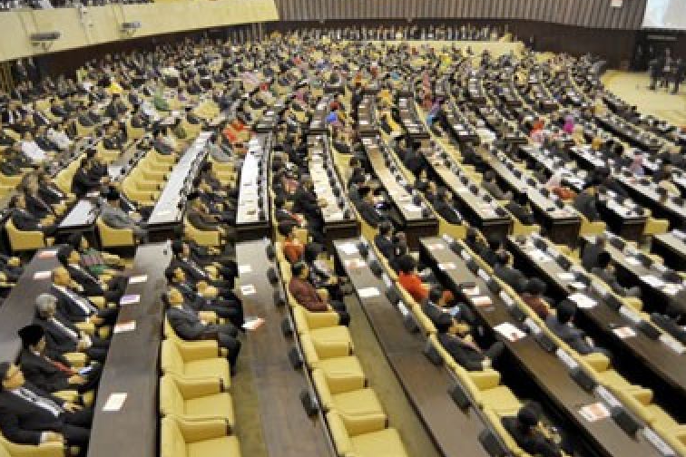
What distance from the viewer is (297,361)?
4878 millimetres

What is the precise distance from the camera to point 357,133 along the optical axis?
1398 cm

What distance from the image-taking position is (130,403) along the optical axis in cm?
438

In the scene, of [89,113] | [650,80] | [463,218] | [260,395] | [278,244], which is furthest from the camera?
[650,80]

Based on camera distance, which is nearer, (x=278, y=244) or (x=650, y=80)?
(x=278, y=244)

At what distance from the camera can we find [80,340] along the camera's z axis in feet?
18.2

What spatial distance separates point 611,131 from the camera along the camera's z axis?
48.7ft

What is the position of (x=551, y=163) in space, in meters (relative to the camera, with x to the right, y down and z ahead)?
(4.37, -1.35, 11.73)

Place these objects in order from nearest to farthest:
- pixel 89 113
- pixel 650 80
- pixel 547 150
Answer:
pixel 547 150
pixel 89 113
pixel 650 80

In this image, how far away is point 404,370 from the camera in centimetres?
489

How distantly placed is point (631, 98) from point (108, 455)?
22853mm

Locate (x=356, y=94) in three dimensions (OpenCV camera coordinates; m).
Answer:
(0.45, -4.67, 19.65)

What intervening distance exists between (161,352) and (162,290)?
4.62 feet

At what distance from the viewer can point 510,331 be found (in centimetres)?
554

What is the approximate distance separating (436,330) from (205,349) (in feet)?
7.64

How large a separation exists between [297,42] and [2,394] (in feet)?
99.8

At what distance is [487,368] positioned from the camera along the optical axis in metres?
5.14

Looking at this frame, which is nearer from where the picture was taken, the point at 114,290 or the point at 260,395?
the point at 260,395

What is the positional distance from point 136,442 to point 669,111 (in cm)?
2076

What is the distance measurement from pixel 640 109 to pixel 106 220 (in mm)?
18619

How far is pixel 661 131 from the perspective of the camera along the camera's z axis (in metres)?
14.4

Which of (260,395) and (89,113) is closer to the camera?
(260,395)

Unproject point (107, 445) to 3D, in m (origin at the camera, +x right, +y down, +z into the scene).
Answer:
(-1.70, 1.57, 3.90)
